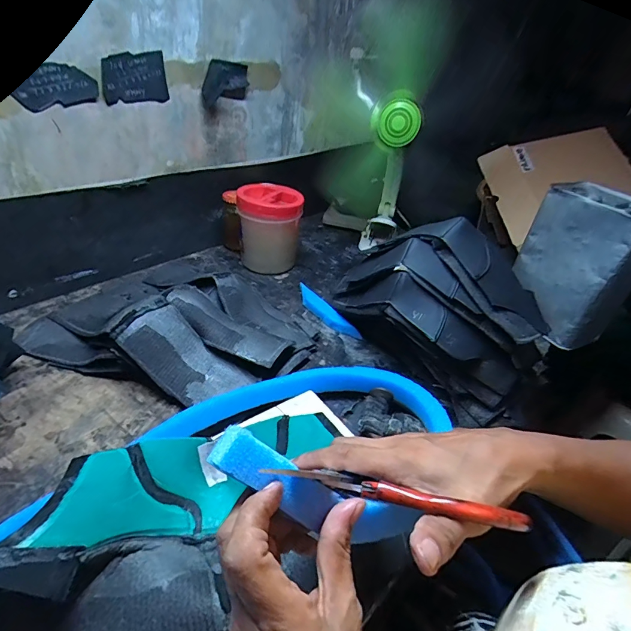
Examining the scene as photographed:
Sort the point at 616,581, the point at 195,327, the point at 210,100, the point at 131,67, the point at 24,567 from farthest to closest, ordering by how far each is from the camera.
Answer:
the point at 210,100 → the point at 131,67 → the point at 195,327 → the point at 24,567 → the point at 616,581

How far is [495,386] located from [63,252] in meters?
0.693

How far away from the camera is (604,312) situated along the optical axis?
63.7 cm

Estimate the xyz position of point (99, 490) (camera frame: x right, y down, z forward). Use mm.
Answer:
(-169, 136, 301)

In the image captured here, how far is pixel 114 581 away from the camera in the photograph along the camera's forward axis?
29.1 cm

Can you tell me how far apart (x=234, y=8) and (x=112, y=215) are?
1.310 feet

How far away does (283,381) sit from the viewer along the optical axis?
48.5cm

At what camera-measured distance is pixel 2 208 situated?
0.565m

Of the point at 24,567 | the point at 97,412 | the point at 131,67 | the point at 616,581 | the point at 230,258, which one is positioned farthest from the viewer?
the point at 230,258

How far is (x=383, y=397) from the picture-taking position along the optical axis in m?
0.481

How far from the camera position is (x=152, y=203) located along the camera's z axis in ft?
2.289

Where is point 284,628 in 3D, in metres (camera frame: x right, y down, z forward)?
(-0.013, 0.135, 0.167)

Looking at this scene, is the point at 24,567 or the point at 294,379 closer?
the point at 24,567

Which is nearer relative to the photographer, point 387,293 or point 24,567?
point 24,567

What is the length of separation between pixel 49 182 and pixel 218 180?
290 millimetres

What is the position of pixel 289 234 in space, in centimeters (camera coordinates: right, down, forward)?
(-4.7, -14.5, 69.7)

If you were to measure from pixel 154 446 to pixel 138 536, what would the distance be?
68 mm

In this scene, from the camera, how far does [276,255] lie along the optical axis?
2.354ft

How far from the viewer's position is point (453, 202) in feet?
2.931

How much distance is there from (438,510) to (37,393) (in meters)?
0.481

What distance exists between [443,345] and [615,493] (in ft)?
0.726

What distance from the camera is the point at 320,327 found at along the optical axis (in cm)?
62.8
